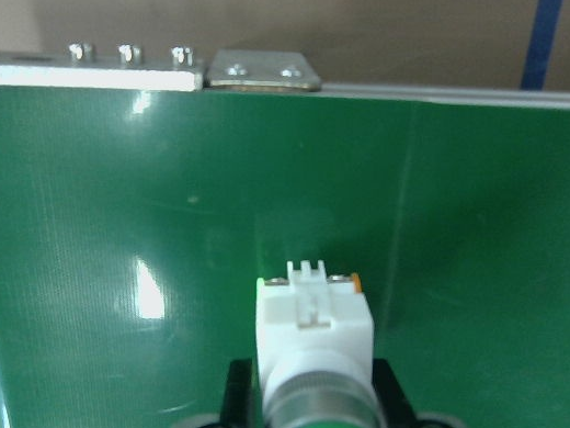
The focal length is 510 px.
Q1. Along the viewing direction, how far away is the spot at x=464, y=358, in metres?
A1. I'd say 0.184 m.

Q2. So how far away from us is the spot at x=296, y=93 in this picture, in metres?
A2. About 0.143 m.

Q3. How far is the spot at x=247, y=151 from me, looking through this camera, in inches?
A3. I'd estimate 5.8 in.

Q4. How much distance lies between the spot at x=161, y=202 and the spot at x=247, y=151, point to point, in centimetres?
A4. That's roughly 3.1 cm.

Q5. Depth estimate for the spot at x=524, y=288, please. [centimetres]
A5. Depth: 17.4 cm.

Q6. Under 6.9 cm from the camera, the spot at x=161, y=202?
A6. Nope

